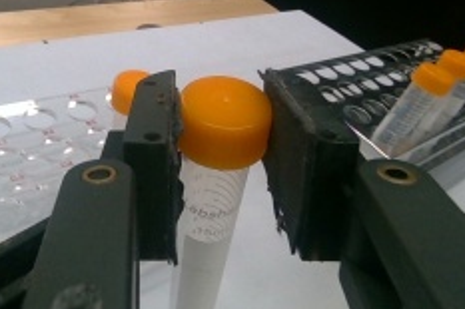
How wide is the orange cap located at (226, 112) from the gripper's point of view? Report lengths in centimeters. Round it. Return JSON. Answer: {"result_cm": 2}
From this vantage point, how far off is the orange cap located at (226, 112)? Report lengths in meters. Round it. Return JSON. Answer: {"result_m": 0.10}
